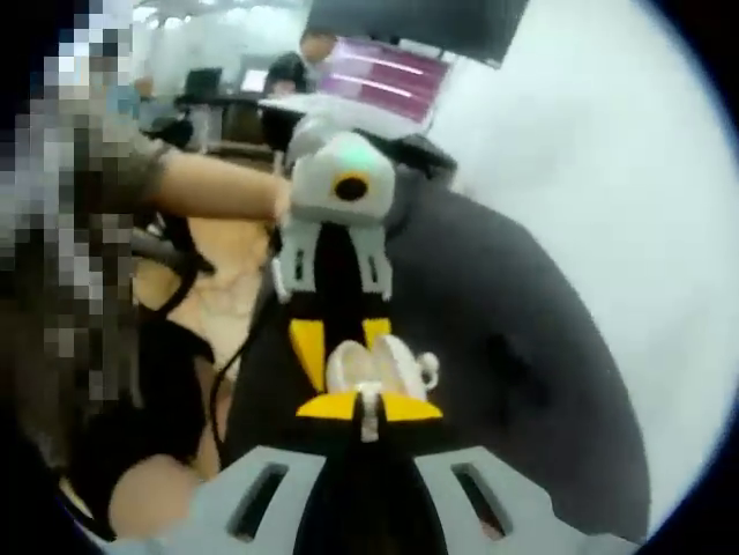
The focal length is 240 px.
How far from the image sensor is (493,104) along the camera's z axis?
2.799ft

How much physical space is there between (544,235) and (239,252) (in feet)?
4.71

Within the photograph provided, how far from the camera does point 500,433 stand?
6.37 inches

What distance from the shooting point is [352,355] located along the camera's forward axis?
0.473ft

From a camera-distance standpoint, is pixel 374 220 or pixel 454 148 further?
pixel 454 148

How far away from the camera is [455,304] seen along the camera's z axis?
270mm

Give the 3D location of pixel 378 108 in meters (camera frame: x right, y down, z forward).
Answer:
(0.019, -0.471, 0.556)

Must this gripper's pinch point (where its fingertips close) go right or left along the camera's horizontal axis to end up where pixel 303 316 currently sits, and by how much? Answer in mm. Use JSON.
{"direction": "left", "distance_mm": 55}

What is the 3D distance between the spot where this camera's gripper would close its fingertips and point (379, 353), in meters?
0.02

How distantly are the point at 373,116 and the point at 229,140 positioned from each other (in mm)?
2326

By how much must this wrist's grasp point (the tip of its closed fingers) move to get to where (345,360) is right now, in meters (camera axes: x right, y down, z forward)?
(-0.026, -0.007, 0.013)

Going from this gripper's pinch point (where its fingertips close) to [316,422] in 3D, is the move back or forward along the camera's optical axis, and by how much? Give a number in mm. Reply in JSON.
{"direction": "back", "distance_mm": 52}

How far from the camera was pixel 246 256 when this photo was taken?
1.24 metres

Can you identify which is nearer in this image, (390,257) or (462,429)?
(462,429)

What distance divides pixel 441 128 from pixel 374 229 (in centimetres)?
154.3

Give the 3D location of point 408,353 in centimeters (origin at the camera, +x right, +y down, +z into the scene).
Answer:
(2.1, 4.3, 13.5)

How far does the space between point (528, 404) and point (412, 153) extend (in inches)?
48.55

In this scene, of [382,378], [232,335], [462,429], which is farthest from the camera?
[232,335]

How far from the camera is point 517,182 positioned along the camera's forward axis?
0.76 meters

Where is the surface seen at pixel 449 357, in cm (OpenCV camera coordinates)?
(7.3, 7.4, 21.1)

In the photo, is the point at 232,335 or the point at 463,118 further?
the point at 463,118

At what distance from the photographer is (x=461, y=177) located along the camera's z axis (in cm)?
113.5

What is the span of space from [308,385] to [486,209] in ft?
2.22

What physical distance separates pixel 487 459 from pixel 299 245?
0.17 m

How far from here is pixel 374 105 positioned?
1.828 ft

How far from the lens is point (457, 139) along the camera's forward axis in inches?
45.87

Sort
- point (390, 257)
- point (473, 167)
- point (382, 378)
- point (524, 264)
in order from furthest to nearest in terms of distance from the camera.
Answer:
point (473, 167)
point (524, 264)
point (390, 257)
point (382, 378)
